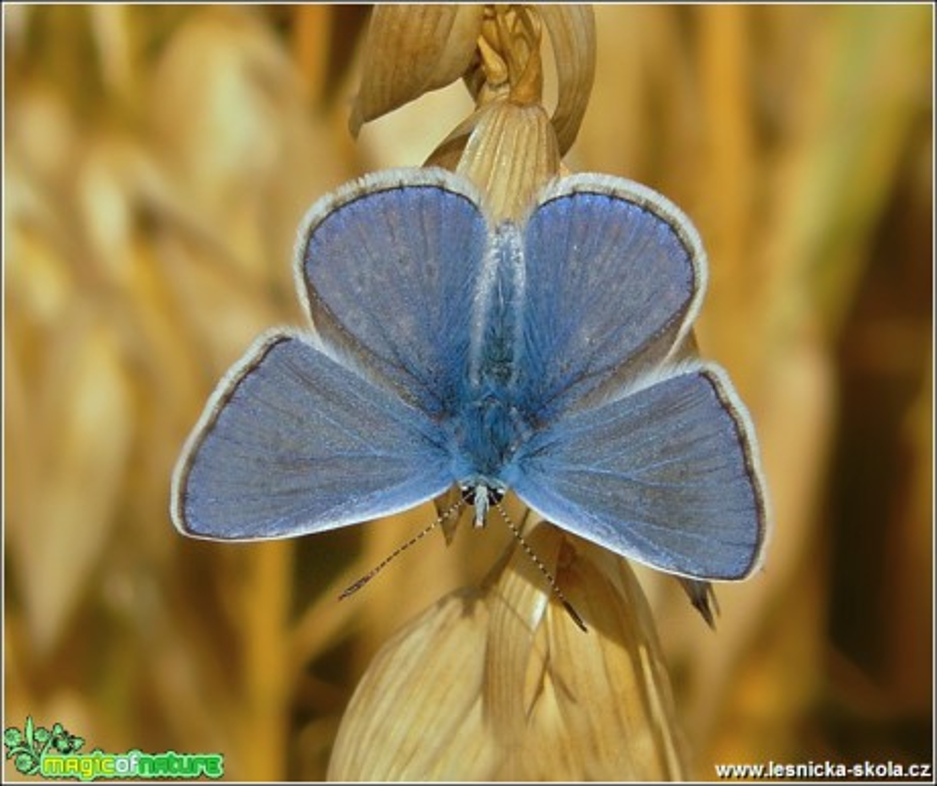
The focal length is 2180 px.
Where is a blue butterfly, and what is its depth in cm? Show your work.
Pixel: (489, 377)
Edge pixels: (229, 373), (730, 385)
Size in the image = sqrt((730 - 229)**2 + (385 - 373)**2) = 501 px
Real size ~ 2.6 cm
Depth = focal length * real size / size in the image = 2180 * 2.6 / 501 = 11.3 cm
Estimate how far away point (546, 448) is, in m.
0.113
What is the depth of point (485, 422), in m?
0.116
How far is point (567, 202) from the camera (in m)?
0.112
